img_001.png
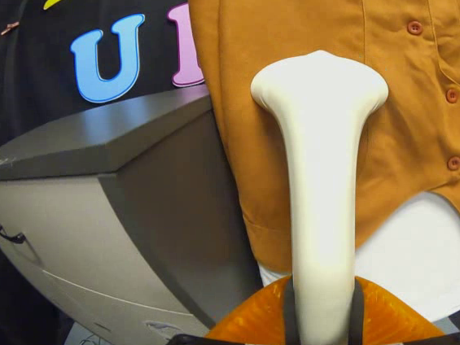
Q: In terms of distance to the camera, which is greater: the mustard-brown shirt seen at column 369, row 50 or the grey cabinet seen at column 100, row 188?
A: the mustard-brown shirt
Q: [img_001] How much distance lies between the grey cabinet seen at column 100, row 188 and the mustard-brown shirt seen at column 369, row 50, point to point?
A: 247 mm
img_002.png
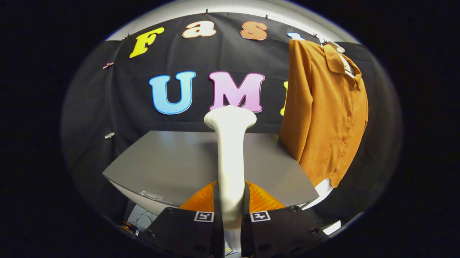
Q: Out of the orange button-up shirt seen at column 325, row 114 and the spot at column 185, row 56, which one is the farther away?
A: the spot at column 185, row 56
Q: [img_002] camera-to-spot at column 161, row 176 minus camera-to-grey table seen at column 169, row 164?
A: -45 mm
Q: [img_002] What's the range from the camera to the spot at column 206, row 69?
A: 631 mm
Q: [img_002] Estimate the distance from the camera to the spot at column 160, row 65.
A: 537 mm
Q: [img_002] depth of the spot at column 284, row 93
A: 766 mm
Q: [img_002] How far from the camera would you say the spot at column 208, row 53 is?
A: 573 mm
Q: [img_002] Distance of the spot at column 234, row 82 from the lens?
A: 697 mm
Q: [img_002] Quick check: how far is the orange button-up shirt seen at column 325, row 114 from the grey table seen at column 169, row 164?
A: 438 mm
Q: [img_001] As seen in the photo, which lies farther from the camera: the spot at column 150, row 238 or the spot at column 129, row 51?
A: the spot at column 129, row 51
